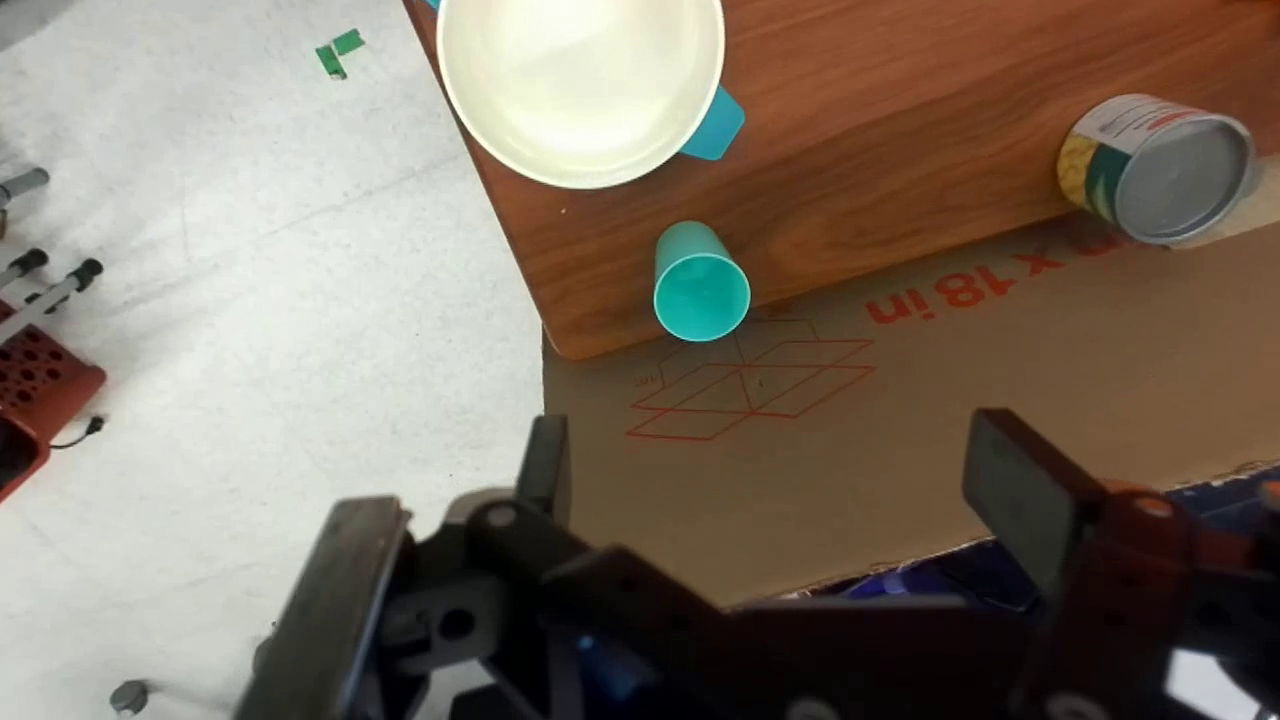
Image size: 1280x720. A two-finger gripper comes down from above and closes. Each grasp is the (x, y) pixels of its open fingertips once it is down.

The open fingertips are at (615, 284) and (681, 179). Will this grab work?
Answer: No

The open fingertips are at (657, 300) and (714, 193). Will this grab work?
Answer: Yes

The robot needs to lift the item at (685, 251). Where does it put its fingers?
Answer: [[622, 265], [752, 226]]

